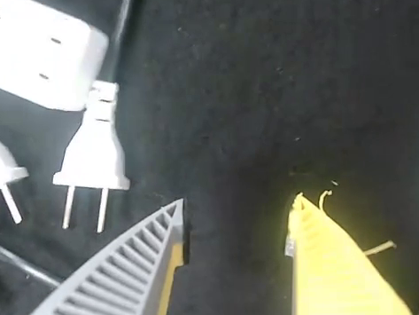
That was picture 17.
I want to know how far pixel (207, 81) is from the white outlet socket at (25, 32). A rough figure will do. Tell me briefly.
Roughly 6 centimeters.
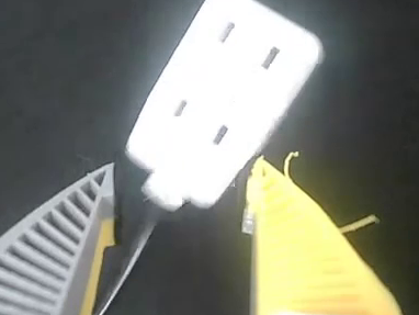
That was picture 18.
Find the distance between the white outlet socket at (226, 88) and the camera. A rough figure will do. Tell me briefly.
Looks like 13 centimeters.
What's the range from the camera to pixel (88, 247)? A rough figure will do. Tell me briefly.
10 centimeters, roughly.
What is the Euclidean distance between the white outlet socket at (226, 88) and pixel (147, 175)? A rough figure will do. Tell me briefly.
Roughly 4 centimeters in a straight line.
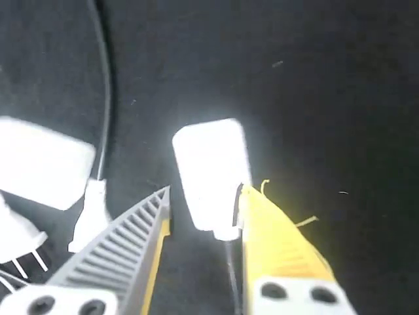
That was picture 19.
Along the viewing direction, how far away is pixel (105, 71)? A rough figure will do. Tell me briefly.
14 centimeters, roughly.
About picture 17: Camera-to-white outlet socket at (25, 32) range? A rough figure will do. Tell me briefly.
That's 13 centimeters.
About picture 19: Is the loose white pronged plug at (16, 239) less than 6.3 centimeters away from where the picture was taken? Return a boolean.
False
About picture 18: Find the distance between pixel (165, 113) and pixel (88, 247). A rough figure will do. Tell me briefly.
Straight line: 5 centimeters.
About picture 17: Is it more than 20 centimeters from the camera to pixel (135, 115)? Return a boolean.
False
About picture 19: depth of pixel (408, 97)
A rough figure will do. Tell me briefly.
It's 14 centimeters away.
